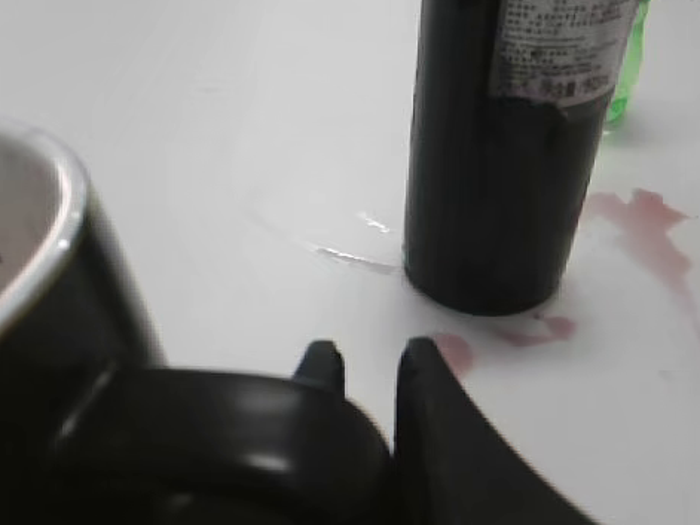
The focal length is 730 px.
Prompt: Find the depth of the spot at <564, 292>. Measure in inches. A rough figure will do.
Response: 10 in

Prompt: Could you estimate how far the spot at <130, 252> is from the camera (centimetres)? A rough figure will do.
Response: 27 cm

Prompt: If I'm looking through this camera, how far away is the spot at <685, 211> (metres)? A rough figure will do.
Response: 0.29 m

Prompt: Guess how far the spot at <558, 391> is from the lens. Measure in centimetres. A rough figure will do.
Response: 22 cm

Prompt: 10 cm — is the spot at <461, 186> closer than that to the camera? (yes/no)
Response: no

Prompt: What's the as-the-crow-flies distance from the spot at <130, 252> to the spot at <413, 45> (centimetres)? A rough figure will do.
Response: 23 cm

